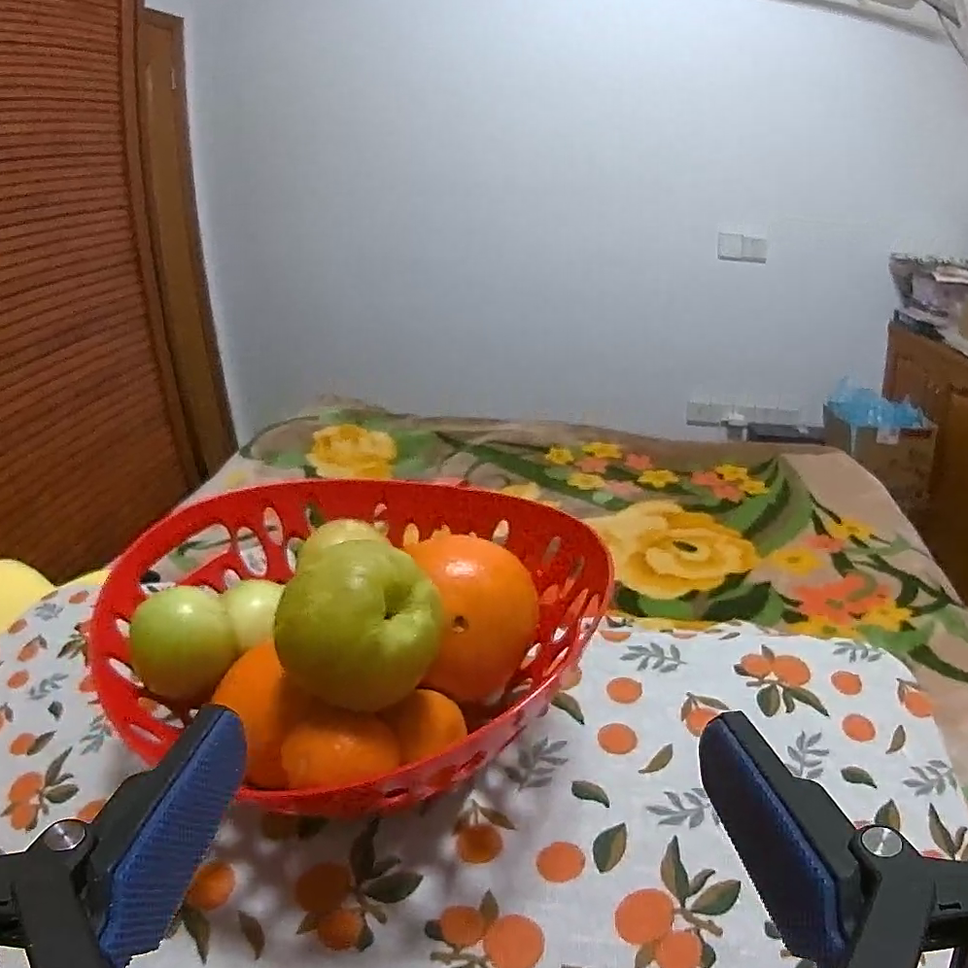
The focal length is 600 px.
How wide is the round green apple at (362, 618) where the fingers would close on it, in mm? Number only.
56
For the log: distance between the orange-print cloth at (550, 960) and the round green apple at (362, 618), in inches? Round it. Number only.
6
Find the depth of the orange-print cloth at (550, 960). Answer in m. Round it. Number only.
0.19
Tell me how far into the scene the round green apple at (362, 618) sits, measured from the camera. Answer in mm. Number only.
192
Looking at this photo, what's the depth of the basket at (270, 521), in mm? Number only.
374
